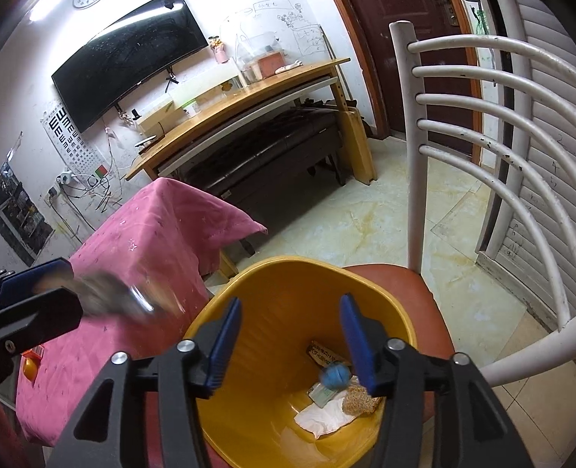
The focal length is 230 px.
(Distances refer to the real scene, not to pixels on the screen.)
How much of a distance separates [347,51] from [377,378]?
1.955 meters

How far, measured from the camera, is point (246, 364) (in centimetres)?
30.1

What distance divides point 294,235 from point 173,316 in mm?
1058

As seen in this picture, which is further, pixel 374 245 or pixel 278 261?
pixel 374 245

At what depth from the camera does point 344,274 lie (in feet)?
0.720

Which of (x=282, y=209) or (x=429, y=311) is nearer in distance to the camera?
(x=429, y=311)

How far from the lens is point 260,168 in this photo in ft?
3.400

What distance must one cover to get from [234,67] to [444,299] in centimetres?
170.1

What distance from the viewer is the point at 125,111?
1.055 metres

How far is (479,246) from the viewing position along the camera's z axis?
65.7 cm

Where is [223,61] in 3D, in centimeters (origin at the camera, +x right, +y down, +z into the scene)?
(-41.3, -112.7, 115.8)

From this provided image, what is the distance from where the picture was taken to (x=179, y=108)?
120.3 centimetres

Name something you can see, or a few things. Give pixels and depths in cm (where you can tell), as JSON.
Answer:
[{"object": "white slatted chair", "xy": [489, 145]}, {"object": "small packet", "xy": [322, 394], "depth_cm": 31.4}, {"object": "yellow bin", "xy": [288, 288], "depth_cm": 28.9}]

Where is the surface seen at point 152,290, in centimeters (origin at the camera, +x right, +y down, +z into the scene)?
(-13.4, 5.5, 19.6)

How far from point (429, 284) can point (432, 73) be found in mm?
808

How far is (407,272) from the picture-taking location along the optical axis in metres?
0.428

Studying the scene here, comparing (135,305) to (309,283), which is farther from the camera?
(309,283)

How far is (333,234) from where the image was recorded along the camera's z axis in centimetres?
116.5
